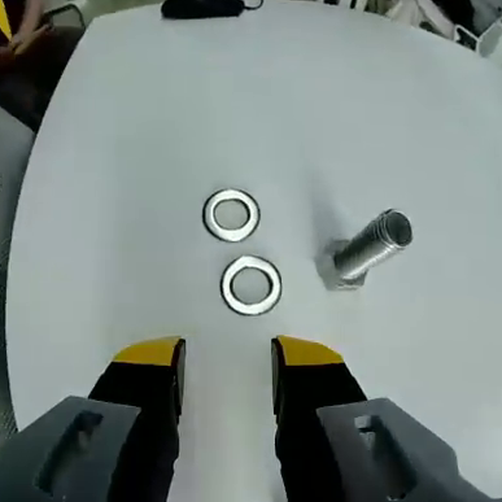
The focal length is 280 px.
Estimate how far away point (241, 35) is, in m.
0.277
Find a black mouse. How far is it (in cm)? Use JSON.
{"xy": [191, 3], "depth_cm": 28.5}
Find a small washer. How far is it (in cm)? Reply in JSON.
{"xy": [245, 262], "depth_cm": 16.3}
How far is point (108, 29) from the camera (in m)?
0.303
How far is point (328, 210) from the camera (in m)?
0.178
